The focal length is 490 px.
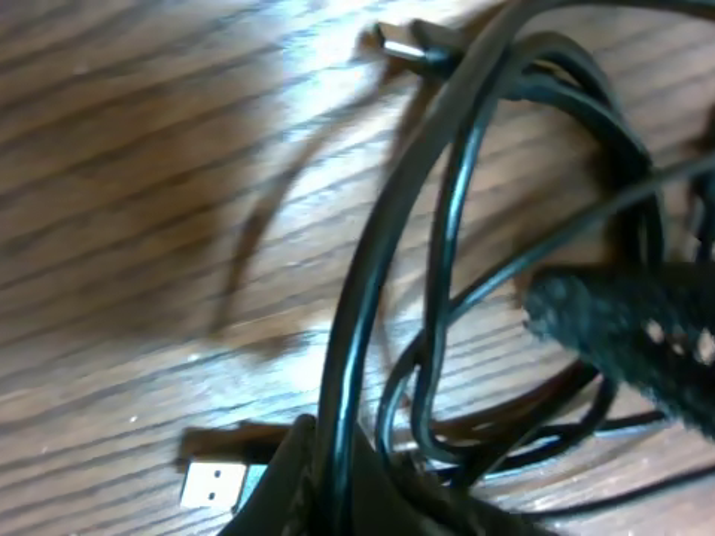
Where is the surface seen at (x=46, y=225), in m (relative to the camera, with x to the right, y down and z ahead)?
(-0.056, -0.008, 0.084)

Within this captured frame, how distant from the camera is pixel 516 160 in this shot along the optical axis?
0.356 feet

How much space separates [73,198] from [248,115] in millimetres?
35

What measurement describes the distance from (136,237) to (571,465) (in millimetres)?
145

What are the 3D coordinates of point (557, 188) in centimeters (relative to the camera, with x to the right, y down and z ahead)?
(4.6, -1.9, 11.5)

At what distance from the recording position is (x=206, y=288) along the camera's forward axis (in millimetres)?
98

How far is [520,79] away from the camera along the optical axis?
9.4 cm

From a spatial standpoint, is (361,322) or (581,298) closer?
(361,322)

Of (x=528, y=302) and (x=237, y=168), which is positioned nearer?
(x=237, y=168)

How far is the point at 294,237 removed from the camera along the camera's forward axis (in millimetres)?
100

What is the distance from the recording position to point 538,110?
106 mm

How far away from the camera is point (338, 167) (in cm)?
9.7

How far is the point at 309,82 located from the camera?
0.089m

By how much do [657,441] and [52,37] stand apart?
0.198 metres

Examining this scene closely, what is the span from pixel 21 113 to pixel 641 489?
20.9cm

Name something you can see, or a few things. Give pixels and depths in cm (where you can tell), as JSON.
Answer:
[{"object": "flat silver plug", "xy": [216, 481], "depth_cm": 11.6}, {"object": "cables", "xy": [452, 194]}]

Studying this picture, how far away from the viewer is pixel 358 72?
0.091m

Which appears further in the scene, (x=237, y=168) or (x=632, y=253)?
(x=632, y=253)
